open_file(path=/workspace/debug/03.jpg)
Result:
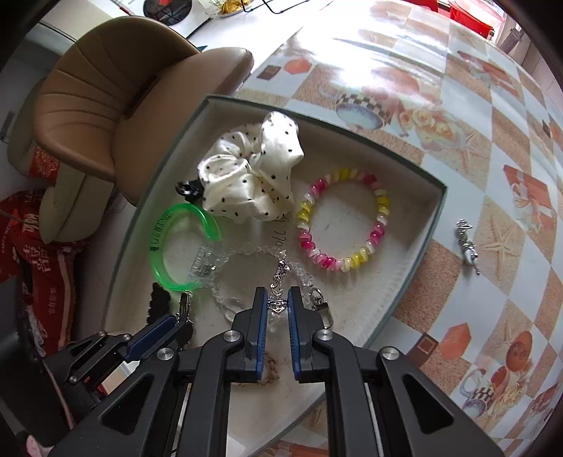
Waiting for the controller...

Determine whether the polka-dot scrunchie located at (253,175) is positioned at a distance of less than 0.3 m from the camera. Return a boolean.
True

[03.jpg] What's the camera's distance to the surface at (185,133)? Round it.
0.17 m

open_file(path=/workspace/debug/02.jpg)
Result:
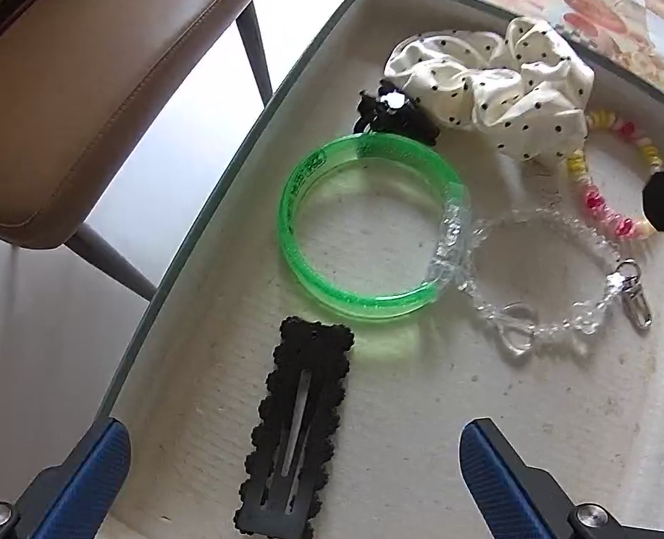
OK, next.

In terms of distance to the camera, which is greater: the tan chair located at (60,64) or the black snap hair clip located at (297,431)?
The tan chair

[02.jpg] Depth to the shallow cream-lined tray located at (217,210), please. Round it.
0.16 m

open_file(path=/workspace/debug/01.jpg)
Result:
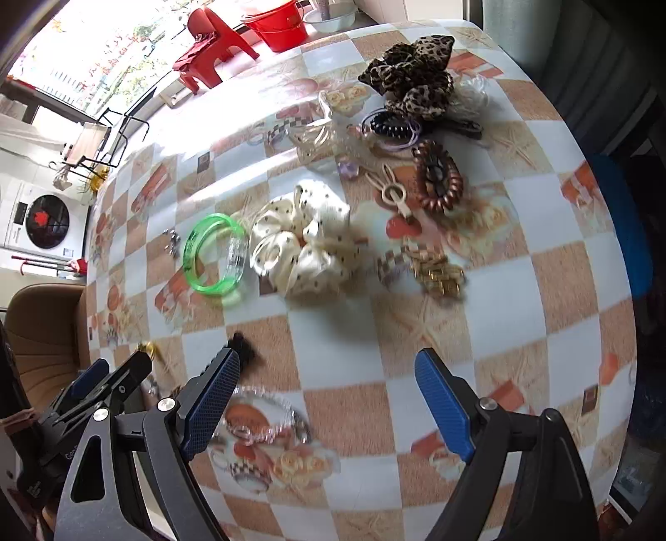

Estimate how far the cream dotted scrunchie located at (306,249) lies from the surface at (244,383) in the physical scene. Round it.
0.14 m

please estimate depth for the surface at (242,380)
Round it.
0.21 m

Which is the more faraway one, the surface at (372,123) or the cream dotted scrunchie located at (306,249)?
The surface at (372,123)

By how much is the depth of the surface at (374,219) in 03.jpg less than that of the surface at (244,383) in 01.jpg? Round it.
0.07 m

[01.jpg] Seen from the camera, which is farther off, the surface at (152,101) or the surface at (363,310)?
The surface at (152,101)

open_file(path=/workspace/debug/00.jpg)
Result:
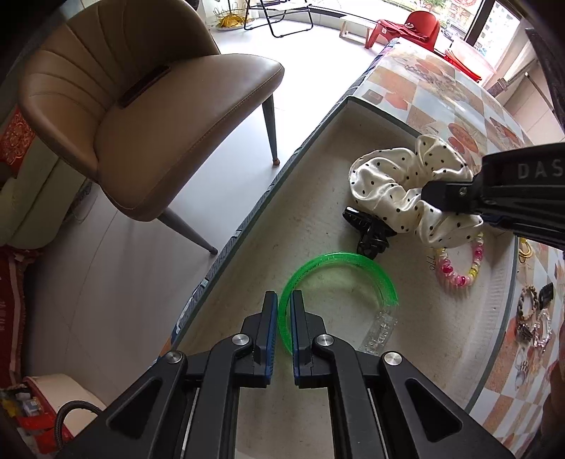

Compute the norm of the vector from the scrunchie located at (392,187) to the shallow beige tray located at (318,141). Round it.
0.06 m

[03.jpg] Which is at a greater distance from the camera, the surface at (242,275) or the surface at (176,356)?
The surface at (242,275)

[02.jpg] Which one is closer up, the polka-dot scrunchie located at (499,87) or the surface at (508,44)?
The polka-dot scrunchie located at (499,87)

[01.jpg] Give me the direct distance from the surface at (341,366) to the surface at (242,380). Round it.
0.09 m

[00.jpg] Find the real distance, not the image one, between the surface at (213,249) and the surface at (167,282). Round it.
0.23 m

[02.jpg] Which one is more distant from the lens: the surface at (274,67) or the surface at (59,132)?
The surface at (274,67)

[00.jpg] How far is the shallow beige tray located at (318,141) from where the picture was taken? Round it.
0.14 m

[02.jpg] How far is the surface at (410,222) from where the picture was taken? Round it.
0.18 m

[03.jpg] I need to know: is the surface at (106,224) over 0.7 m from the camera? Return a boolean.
True

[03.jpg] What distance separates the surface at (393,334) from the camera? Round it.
0.13 m

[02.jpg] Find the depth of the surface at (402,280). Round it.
0.18 m

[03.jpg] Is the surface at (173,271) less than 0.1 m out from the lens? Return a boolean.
False

